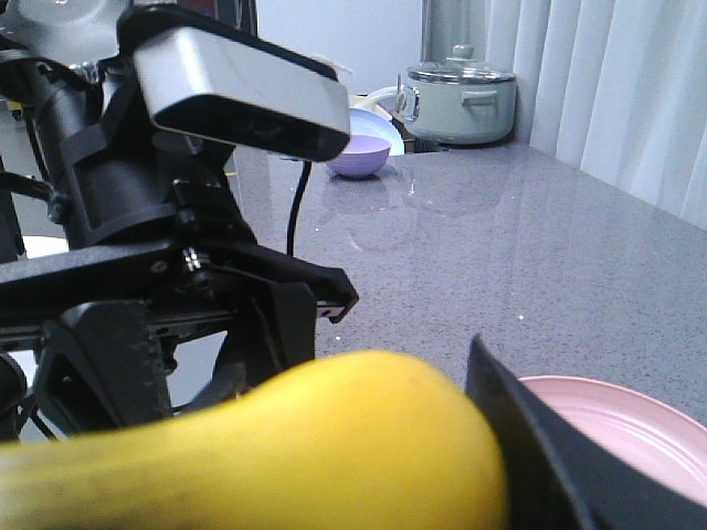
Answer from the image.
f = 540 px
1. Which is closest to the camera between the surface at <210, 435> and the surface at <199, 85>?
the surface at <210, 435>
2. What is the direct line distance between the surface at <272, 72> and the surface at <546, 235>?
67.4 cm
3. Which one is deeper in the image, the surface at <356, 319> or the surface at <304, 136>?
the surface at <356, 319>
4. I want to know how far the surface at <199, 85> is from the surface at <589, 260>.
65.2 cm
